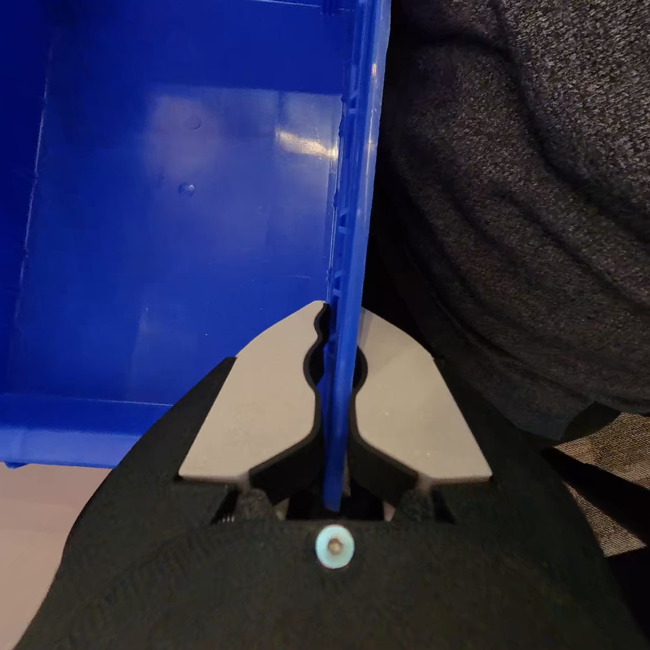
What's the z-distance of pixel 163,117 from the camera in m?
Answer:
Close to 0.200 metres.
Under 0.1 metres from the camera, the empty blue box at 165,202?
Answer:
no
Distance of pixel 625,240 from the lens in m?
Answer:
0.137 metres or so.
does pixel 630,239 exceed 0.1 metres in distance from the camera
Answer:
yes
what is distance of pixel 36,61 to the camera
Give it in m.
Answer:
0.196 metres.
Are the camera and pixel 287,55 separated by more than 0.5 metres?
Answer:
no
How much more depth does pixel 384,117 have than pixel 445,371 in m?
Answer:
Looks like 0.105 metres.
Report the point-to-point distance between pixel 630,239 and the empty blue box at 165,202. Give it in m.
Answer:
About 0.245 metres.
